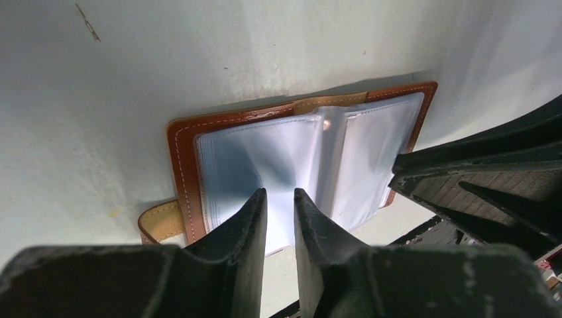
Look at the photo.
> Tell me the along-axis distance from the gripper's tips to the sleeves at <266, 152>. Roughly is fine.
1 cm
